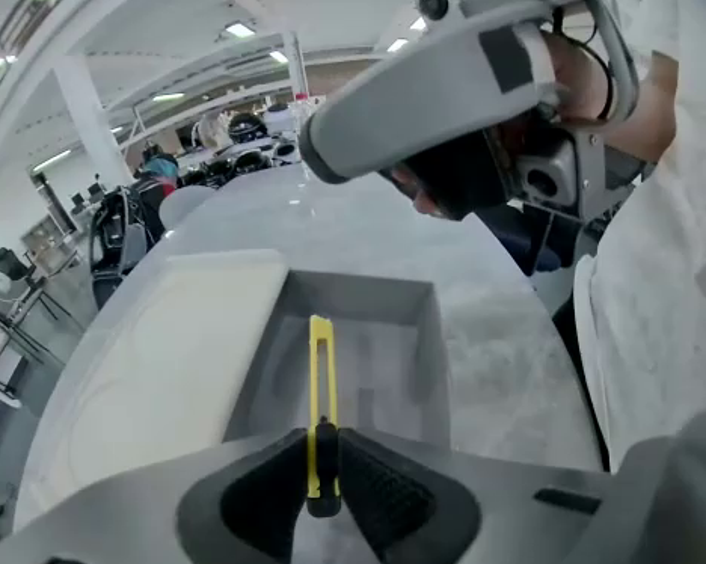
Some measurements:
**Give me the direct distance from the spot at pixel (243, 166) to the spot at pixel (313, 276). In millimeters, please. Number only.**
2298

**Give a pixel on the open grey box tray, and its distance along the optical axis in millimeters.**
(403, 332), 212 mm

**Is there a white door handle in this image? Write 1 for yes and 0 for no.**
0

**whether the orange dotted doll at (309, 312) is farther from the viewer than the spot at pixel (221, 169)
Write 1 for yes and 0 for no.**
Not visible.

